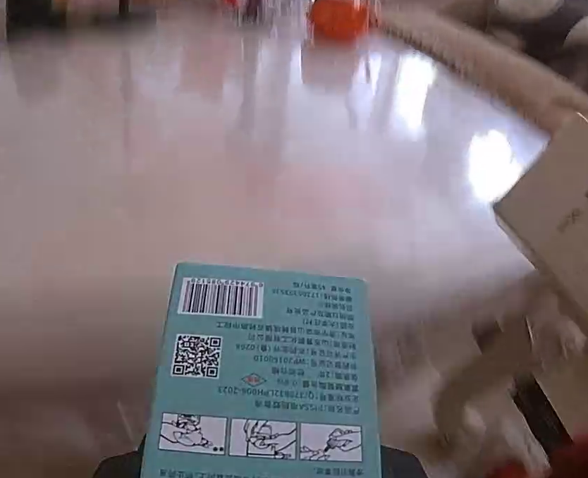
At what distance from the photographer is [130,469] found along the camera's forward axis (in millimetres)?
81

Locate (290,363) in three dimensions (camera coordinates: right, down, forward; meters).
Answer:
(-0.001, 0.027, 0.093)

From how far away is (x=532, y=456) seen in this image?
543 millimetres

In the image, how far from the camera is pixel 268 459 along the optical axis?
7.8cm

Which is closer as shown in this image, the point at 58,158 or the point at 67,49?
the point at 58,158

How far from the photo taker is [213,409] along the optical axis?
8.4cm

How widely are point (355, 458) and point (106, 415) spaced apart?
0.665 ft

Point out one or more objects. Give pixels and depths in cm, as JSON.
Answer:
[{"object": "glossy pale floor", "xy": [186, 141], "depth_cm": 26.6}, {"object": "teal carton", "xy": [257, 458], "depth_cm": 7.8}]

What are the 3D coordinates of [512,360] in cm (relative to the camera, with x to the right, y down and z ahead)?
(27.6, 14.0, 47.8)

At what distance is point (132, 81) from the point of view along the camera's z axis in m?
0.357

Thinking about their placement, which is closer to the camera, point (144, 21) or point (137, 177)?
point (137, 177)

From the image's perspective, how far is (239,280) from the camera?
0.347 ft

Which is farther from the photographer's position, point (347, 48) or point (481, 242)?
point (347, 48)

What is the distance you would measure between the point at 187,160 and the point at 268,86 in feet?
0.535

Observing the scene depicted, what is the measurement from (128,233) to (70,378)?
3.38 inches

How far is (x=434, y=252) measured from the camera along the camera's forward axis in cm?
22.0

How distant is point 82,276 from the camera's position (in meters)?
0.160

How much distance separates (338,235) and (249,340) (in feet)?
0.399
